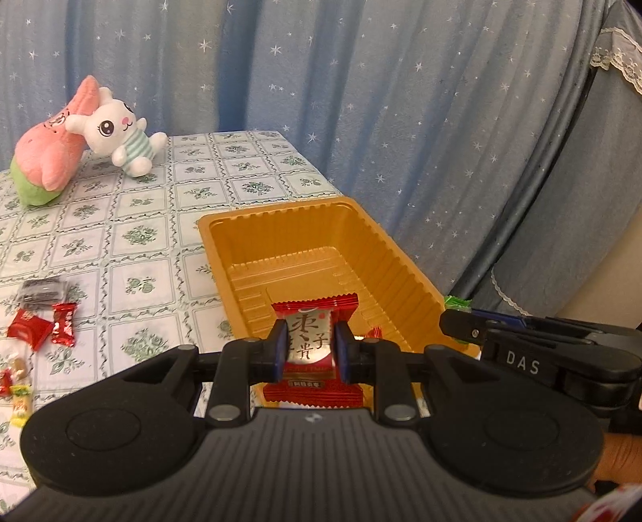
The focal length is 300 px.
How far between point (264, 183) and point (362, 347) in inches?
17.99

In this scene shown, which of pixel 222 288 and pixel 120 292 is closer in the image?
pixel 222 288

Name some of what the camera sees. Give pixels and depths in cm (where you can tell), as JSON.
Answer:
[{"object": "pink star-shaped plush", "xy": [48, 157]}, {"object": "floral-check tablecloth", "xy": [133, 237], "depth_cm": 36.2}, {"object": "white rabbit plush", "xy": [120, 141], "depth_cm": 41.2}, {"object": "dark-filled clear packet", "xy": [40, 290]}]

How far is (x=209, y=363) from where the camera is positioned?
0.09 metres

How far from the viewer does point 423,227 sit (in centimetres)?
119.8

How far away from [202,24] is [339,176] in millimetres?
605

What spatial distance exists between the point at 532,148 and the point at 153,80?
4.057 feet

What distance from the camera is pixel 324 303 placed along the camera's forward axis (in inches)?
6.18

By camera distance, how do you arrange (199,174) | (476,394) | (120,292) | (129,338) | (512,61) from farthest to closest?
(512,61)
(199,174)
(120,292)
(129,338)
(476,394)

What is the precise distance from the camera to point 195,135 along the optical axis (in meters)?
0.64

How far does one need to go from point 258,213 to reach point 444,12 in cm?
73.7

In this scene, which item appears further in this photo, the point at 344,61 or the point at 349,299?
the point at 344,61

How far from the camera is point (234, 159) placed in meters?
0.58

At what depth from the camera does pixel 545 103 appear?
0.71 metres

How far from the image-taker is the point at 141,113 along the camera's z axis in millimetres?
643

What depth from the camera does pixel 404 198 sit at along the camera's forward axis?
3.252 feet

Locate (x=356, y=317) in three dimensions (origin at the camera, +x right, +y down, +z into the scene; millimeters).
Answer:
(51, 73, 346)

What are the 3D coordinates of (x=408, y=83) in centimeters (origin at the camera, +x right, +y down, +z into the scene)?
(26.3, -46.9, 70.3)
